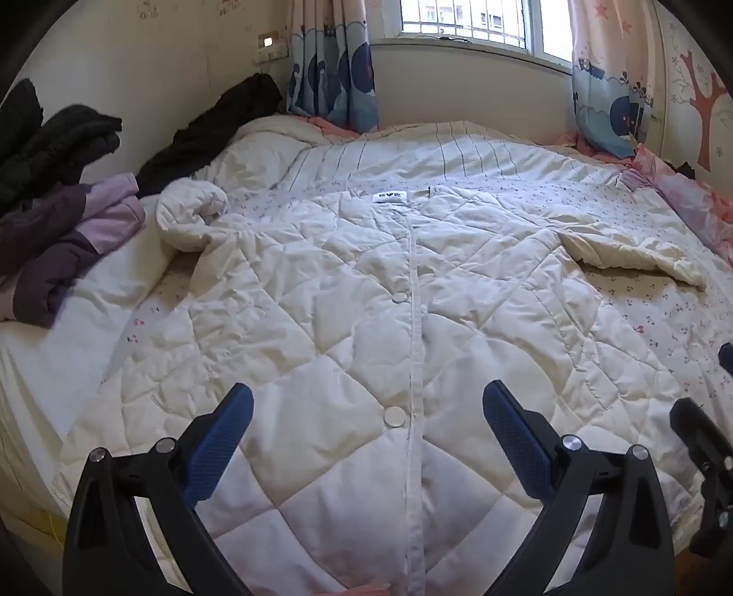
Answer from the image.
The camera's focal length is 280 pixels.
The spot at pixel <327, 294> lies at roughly 0.278 metres from the camera.
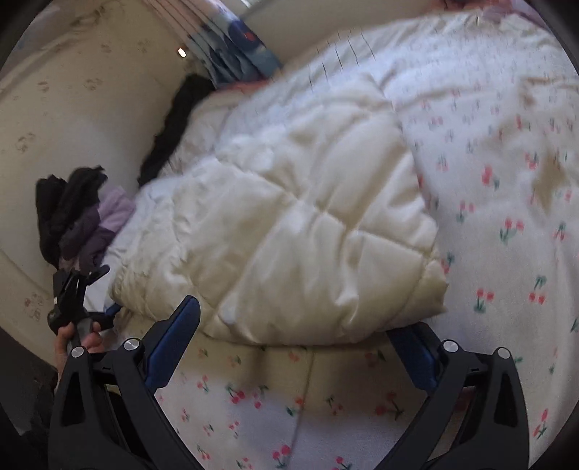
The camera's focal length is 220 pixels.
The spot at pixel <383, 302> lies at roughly 0.076 metres from the camera.
